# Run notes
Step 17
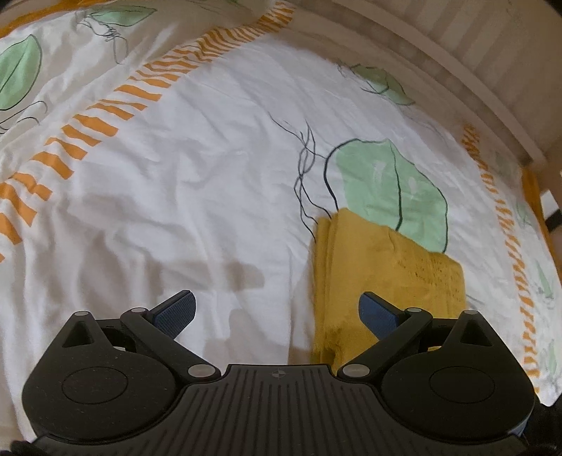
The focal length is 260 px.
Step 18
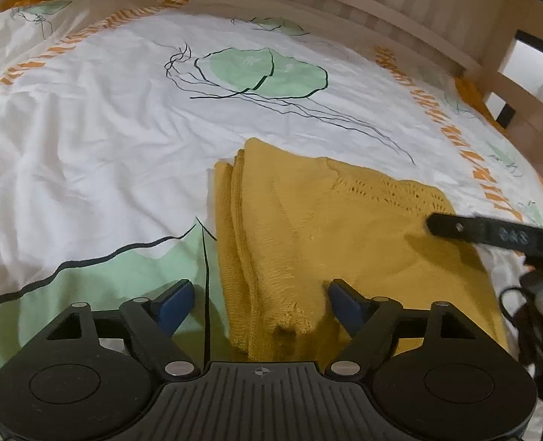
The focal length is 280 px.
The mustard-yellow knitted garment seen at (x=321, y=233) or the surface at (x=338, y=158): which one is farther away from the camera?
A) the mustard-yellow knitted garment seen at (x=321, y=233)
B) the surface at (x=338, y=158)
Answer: B) the surface at (x=338, y=158)
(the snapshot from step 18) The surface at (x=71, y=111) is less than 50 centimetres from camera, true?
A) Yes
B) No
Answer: A) Yes
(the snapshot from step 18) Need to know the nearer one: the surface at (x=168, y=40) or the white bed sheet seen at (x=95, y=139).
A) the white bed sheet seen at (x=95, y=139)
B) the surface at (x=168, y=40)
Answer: A) the white bed sheet seen at (x=95, y=139)
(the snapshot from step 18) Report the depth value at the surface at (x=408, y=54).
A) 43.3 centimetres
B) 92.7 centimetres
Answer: B) 92.7 centimetres
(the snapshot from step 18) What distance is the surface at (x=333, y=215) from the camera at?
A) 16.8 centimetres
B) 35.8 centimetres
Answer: A) 16.8 centimetres
